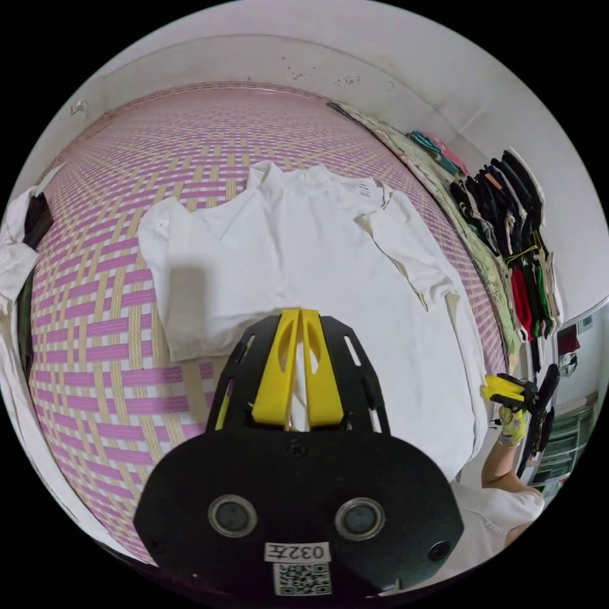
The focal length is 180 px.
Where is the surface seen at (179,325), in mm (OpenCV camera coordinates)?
(-110, 13, 131)

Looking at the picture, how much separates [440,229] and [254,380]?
2.096ft

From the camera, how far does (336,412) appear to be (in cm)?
6.2

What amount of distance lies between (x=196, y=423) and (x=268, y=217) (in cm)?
23.5

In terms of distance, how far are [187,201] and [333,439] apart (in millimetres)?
289

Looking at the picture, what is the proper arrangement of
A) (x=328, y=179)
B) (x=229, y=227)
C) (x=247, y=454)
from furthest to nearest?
(x=328, y=179), (x=229, y=227), (x=247, y=454)

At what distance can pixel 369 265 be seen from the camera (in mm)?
235

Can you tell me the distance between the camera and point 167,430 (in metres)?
0.10

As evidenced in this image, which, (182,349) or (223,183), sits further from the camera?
(223,183)

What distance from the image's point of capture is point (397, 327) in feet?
0.72

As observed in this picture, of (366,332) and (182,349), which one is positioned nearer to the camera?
(182,349)

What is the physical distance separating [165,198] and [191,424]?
0.28 metres

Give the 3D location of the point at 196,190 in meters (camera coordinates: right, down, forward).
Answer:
(-0.159, -0.174, 0.193)

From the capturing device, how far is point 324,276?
0.21 meters

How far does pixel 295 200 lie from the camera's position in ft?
0.76

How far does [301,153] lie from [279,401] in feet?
1.53

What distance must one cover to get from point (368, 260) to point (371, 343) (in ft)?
0.38

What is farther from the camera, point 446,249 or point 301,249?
point 446,249

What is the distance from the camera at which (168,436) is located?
10.3cm

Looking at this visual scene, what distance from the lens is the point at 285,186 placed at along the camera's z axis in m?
0.23

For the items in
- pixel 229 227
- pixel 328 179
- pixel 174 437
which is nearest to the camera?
pixel 174 437

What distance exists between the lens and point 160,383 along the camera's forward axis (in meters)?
0.12

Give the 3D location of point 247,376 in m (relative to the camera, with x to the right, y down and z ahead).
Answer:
(-0.026, 0.029, 0.074)
